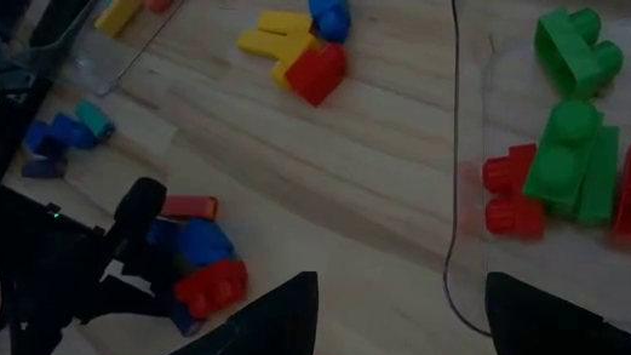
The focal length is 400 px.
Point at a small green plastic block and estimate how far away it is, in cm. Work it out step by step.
Position in the image: (571, 133)
Edge pixels: (547, 201), (580, 102)
Size in pixels = √((580 − 547)² + (201 − 102)²) = 104 px
Physical size ≈ 6.3 cm
Distance from the camera = focal length × physical size / size in pixels = 400 × 6.3 / 104 = 24.2 cm
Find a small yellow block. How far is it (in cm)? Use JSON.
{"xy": [113, 19], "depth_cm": 54.6}
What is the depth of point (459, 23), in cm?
36.2
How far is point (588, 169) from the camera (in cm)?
26.1
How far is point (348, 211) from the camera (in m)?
0.364
